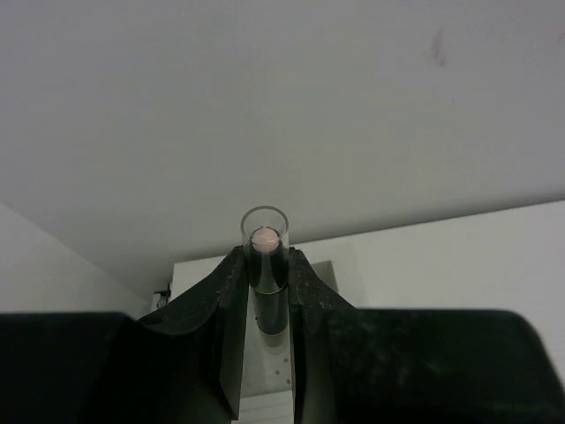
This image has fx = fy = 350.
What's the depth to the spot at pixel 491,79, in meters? Approximately 0.244 meters.
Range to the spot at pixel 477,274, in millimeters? Approximately 332 millimeters.
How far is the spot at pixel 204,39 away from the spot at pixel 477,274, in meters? Approximately 0.312 meters.
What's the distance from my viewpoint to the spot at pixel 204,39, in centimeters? Approximately 20.8 centimeters.
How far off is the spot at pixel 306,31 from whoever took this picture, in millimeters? Approximately 209 millimeters.
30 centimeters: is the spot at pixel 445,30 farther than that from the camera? No.
